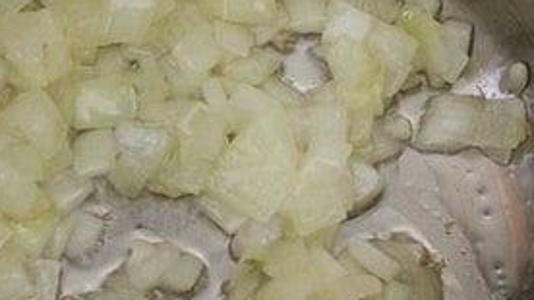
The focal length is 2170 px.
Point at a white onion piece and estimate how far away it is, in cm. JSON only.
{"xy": [473, 124], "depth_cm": 51.4}
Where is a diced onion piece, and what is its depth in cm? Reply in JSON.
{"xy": [258, 169], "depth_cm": 49.3}
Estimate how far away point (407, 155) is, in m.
0.517
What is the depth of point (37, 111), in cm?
49.7
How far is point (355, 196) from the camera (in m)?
0.505
